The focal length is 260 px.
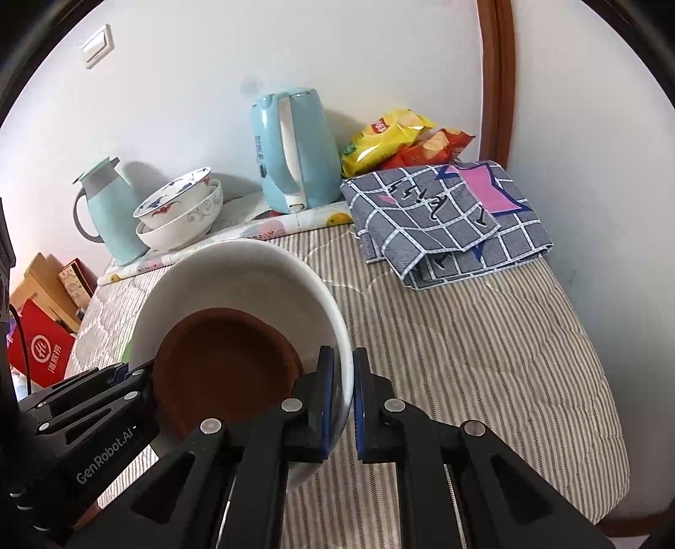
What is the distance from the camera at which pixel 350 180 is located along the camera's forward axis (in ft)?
1.15

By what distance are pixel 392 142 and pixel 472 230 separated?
0.669 feet

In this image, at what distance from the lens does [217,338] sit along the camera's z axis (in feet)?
0.36

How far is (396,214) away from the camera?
0.989ft

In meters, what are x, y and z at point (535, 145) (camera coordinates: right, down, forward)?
(0.379, -0.282, 0.348)

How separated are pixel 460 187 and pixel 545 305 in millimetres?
198

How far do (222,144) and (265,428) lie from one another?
0.55 metres

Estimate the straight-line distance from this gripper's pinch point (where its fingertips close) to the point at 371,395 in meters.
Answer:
0.05

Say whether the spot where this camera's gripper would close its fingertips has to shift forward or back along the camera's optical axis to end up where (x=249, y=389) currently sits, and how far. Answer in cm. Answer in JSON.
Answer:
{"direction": "back", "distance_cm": 2.1}

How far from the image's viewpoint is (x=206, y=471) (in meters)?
0.05

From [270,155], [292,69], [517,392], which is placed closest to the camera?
[517,392]

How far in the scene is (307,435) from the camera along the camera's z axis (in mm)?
68

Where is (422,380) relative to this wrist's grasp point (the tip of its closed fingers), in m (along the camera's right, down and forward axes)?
(0.076, 0.052, 0.103)

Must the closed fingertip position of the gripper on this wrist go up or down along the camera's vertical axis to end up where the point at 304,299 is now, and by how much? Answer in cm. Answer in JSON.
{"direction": "up", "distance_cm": 3.1}

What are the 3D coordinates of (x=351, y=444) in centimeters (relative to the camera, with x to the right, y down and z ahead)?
(0.8, 13.8, 20.2)

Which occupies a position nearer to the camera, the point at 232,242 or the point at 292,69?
the point at 232,242

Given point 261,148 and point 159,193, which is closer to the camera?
point 261,148

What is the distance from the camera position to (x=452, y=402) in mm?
212

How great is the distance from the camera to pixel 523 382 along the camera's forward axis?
20.8cm

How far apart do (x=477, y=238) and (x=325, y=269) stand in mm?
205

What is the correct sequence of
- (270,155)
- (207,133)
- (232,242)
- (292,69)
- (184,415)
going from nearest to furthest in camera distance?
(184,415) → (232,242) → (270,155) → (292,69) → (207,133)

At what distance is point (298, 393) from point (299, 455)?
24mm

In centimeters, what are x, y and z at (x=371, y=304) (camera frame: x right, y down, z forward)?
(3.3, 1.8, 29.6)

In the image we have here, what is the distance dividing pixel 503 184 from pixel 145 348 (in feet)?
1.48

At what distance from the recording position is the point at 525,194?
0.44 meters

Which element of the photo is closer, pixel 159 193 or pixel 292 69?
pixel 292 69

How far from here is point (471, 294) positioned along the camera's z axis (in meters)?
0.28
